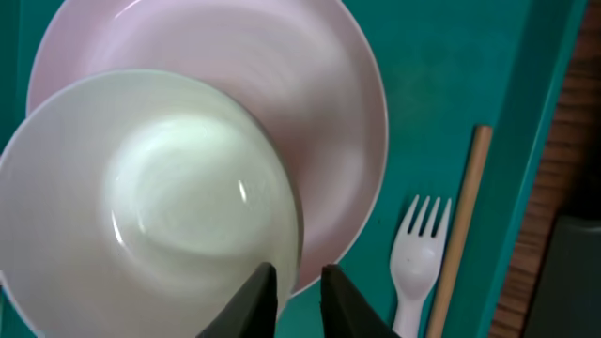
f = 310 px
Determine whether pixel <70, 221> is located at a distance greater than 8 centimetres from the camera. yes
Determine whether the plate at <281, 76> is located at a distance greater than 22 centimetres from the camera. no
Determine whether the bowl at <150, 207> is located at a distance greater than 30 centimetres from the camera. no
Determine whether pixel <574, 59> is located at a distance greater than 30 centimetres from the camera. no
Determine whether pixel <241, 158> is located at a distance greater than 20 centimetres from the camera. no
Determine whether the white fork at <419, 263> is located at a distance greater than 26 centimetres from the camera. no
